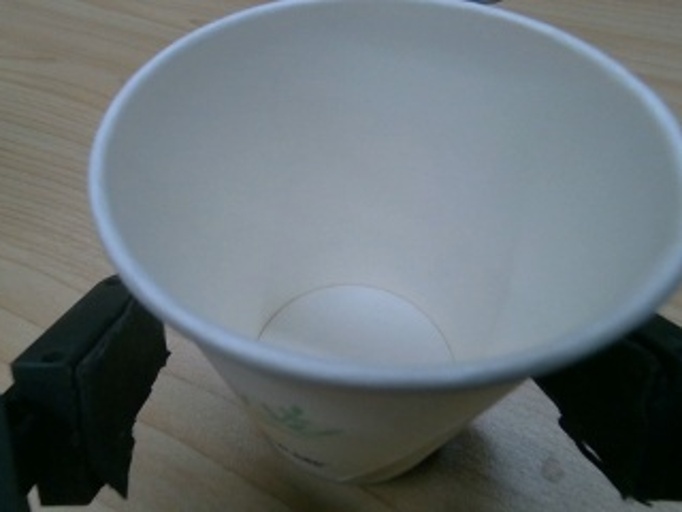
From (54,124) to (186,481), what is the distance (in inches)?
6.48

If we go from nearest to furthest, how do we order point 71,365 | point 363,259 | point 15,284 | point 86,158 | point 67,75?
point 71,365 < point 363,259 < point 15,284 < point 86,158 < point 67,75

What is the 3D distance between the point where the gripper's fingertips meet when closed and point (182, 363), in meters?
0.050

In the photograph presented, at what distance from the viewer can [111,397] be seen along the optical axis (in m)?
0.066

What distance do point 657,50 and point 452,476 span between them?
0.228 m

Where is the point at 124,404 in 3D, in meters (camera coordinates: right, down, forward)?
(-0.034, 0.024, 0.071)

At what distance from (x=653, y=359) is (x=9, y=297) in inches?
6.35

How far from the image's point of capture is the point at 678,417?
0.066 meters

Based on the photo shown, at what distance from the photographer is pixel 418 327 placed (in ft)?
0.351

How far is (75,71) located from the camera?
8.54 inches

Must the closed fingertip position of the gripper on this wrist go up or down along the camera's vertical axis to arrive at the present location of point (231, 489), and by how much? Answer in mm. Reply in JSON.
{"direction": "down", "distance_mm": 48}

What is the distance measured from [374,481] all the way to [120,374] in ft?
0.210

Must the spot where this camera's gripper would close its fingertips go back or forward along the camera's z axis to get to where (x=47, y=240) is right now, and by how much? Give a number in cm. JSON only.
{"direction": "forward", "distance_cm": 3.7}

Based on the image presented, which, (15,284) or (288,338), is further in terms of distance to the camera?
(15,284)

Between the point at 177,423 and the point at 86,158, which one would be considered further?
the point at 86,158

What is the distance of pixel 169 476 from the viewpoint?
0.349 ft

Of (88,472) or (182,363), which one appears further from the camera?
(182,363)

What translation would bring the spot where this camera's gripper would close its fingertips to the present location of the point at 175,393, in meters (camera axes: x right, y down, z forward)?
(-0.042, 0.030, 0.006)

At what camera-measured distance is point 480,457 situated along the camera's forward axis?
0.114 meters

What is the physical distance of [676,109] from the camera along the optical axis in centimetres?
20.2

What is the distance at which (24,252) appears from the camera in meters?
0.146

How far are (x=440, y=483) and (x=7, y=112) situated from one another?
0.227m

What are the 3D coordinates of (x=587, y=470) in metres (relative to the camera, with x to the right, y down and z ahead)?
(0.057, 0.050, 0.113)

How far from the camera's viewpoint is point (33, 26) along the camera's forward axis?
0.246 m

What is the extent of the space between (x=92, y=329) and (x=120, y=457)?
21 mm

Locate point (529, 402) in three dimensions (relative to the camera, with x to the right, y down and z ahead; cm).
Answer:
(4.8, 3.7, 12.3)

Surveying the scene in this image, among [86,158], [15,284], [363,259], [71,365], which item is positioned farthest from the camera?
[86,158]
